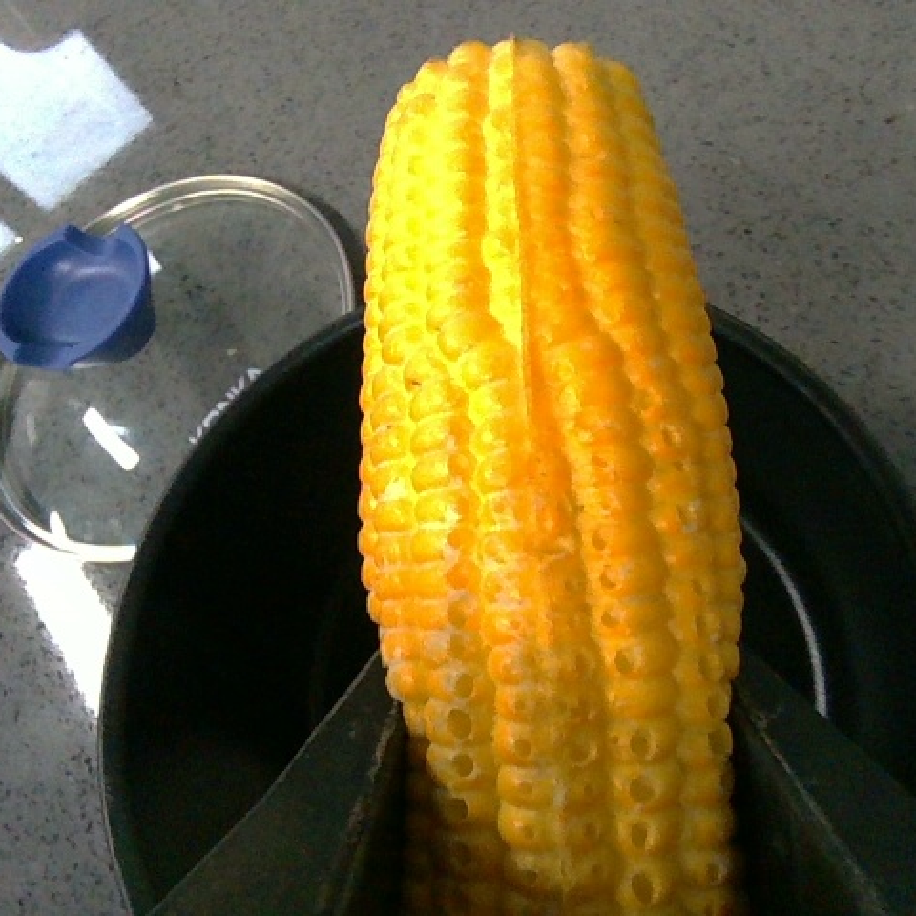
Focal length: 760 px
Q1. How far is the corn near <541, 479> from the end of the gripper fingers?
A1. 3.3 centimeters

